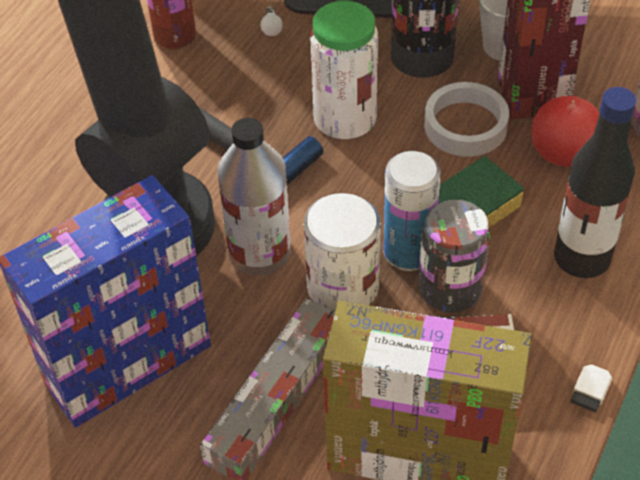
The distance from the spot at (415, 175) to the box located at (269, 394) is 25 cm.
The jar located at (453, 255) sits 117 cm from the camera.
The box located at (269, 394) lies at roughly 115 cm from the camera.
